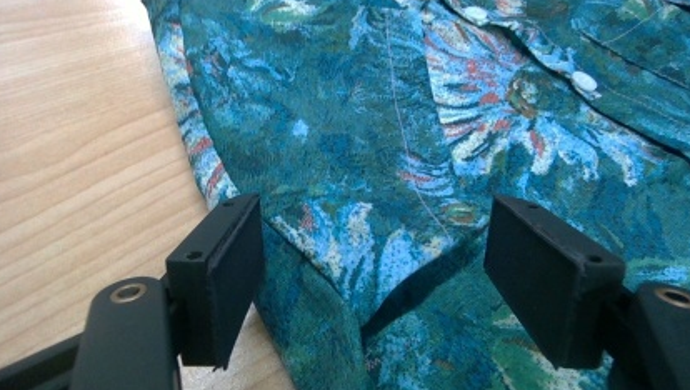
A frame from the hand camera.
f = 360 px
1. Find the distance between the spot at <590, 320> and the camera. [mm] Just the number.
66
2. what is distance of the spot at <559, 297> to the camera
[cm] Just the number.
6.9
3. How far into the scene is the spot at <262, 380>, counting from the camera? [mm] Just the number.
101
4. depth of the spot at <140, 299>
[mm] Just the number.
61
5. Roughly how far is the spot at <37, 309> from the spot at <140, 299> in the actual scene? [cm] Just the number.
7.7
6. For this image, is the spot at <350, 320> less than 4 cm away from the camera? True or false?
false
